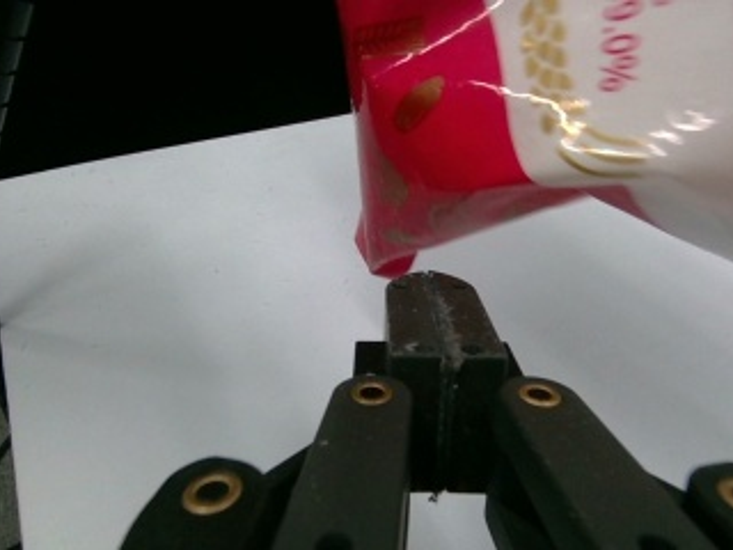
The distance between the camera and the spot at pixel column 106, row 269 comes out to 11 inches.
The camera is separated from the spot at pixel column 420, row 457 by 3 inches.
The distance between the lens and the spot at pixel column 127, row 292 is 10 inches.
